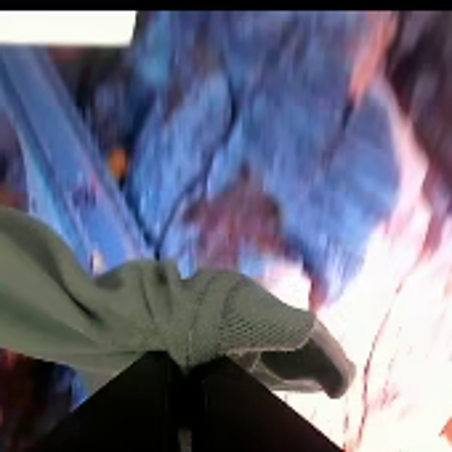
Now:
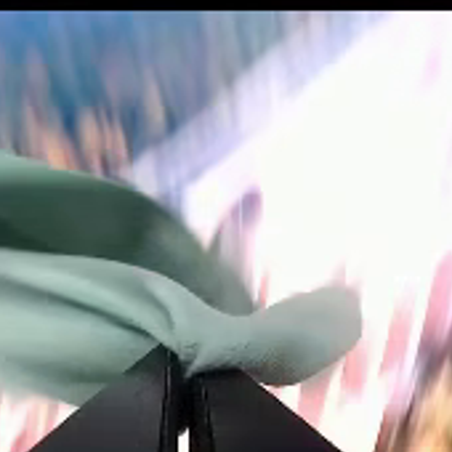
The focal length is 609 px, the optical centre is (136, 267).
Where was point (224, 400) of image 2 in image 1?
on the gripper
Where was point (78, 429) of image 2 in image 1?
on the gripper
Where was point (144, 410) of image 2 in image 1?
on the gripper
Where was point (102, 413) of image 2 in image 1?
on the gripper
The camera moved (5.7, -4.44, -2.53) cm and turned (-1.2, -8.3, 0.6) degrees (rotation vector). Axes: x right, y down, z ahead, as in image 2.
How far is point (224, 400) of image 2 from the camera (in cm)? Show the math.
In image 1: it moves with the camera, so can't triangulate
Estimated depth ≈ 12.3 cm
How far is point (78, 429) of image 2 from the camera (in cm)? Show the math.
In image 1: it moves with the camera, so can't triangulate
Estimated depth ≈ 10.9 cm
